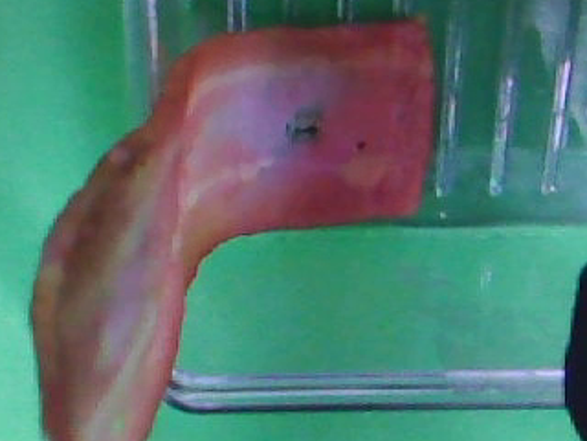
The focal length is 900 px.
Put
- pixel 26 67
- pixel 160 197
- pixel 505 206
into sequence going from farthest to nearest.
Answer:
pixel 505 206
pixel 26 67
pixel 160 197

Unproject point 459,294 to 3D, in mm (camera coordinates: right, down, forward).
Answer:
(36, 16, 210)

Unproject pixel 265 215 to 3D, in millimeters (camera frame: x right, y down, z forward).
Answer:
(-6, -1, 191)

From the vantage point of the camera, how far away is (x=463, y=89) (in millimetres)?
186

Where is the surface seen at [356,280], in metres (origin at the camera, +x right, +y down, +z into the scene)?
(0.014, 0.013, 0.206)

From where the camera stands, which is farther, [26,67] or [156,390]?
[26,67]

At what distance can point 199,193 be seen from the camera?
18.2cm

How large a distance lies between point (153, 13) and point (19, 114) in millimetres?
35

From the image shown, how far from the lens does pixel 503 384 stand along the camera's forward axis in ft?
0.73

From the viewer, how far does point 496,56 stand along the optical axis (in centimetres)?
18.4

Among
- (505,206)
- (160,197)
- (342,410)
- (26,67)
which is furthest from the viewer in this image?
(342,410)

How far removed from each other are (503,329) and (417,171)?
0.153ft

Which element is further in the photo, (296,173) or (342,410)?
(342,410)

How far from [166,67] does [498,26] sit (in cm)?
6.6

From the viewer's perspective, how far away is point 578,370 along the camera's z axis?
0.417ft

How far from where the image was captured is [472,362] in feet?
0.72

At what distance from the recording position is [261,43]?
0.574ft

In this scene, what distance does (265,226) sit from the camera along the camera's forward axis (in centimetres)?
19.3

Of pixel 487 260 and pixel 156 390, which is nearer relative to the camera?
pixel 156 390

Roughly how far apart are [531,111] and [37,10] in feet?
0.33

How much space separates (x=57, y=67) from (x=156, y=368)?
73 mm

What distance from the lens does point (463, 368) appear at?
0.22 metres

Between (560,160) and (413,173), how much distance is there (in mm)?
31
